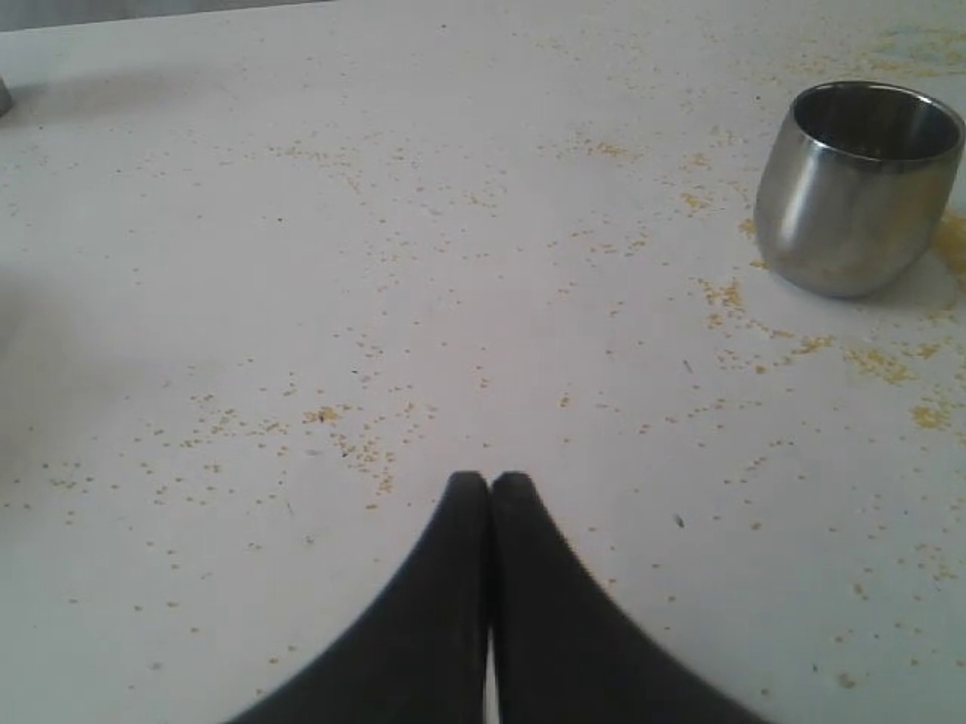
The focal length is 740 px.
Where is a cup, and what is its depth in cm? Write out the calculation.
Position in the image: (864, 162)
Opposite edges: (819, 294), (889, 85)
Size in pixels = sqrt((889 - 819)^2 + (294 - 85)^2) = 220 px
True size: about 9.4 cm
Distance = focal length * true size / size in pixels = 740 * 9.4 / 220 = 31.6 cm
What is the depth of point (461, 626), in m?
0.075
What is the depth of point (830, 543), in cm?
25.2
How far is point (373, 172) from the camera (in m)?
0.446
